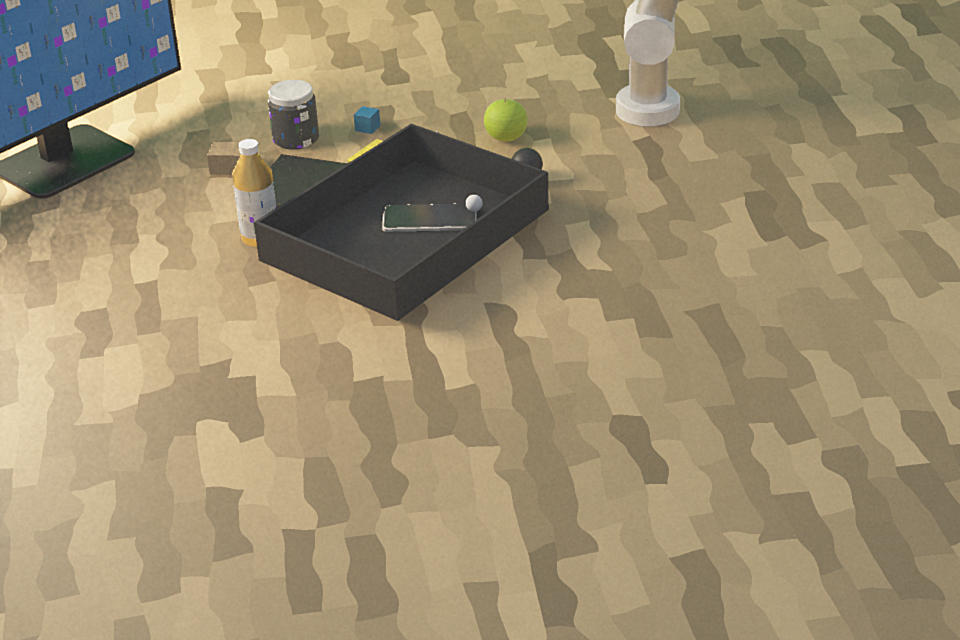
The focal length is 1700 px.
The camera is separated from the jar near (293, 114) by 3.05 m.
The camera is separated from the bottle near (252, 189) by 2.77 m.
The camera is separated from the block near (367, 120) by 3.12 m.
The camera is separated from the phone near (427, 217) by 2.87 m.
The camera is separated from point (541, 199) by 2.87 m.
